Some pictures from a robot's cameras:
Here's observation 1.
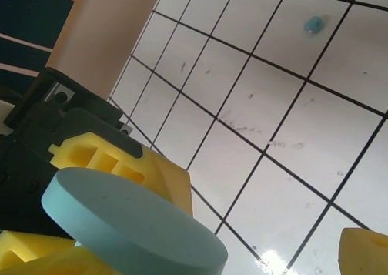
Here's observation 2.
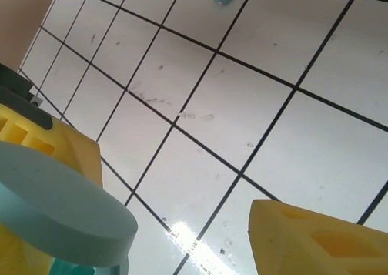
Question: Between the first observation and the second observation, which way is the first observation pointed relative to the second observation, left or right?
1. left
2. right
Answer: 1.

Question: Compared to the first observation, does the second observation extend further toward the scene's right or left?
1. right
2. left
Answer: 1.

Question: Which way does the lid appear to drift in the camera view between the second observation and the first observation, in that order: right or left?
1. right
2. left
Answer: 1.

